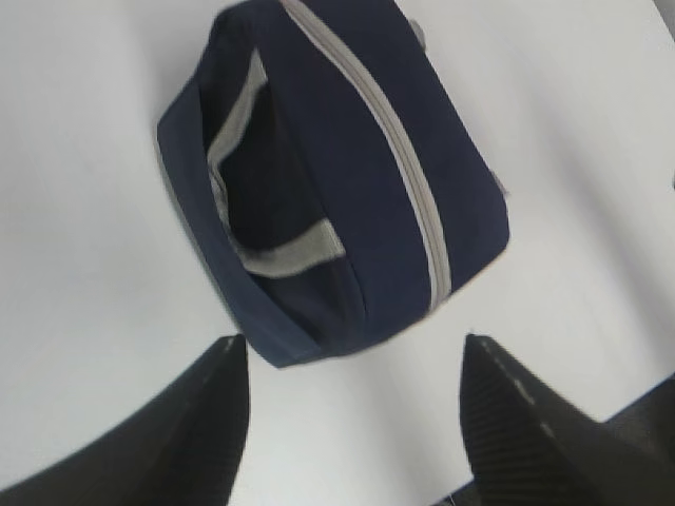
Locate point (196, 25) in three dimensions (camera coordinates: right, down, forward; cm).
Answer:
(-13.3, -19.9, 49.4)

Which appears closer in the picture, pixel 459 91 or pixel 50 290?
pixel 50 290

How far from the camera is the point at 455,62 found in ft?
1.881

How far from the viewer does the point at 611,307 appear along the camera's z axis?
0.569 meters

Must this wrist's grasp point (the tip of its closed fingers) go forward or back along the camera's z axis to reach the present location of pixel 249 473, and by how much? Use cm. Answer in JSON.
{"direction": "forward", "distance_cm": 30.3}

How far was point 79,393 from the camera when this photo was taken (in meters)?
0.399

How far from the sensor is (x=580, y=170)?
596 mm

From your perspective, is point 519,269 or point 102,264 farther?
point 519,269

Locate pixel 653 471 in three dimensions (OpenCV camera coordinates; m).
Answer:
(0.041, 0.031, 0.068)

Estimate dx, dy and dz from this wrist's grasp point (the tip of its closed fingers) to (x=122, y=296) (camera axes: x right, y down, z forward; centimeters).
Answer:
(-17.6, 1.8, 30.2)

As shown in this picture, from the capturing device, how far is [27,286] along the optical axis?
403mm

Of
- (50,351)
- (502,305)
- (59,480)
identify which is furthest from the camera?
(502,305)

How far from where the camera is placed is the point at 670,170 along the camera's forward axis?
0.640 meters

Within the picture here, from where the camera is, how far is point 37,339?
1.305 feet

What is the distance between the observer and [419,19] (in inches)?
22.49

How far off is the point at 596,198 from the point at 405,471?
36.8cm

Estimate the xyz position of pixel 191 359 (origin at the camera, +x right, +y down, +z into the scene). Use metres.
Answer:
(-0.120, 0.102, 0.428)

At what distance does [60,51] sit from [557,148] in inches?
20.13

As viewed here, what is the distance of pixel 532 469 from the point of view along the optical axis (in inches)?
3.11

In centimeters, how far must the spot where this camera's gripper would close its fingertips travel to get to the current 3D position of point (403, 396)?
37.9

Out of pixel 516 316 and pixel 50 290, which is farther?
pixel 516 316

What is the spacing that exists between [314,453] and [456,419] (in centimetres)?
13.8

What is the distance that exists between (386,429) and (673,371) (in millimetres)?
346

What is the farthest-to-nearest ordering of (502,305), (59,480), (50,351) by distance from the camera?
(502,305)
(50,351)
(59,480)

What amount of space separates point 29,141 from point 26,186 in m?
0.038

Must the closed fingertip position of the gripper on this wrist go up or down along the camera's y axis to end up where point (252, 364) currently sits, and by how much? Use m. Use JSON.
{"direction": "down", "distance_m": 0.078}

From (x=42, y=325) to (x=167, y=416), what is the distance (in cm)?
37.6
